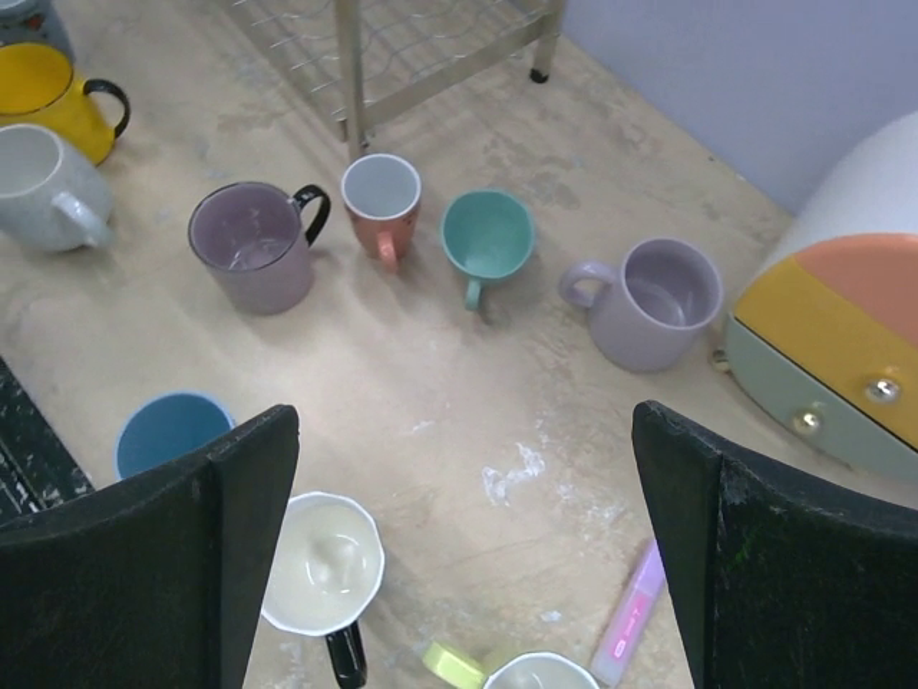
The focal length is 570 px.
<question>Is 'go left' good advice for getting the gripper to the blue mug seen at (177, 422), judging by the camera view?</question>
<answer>Yes.</answer>
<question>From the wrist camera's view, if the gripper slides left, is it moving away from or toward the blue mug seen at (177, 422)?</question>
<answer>Toward.</answer>
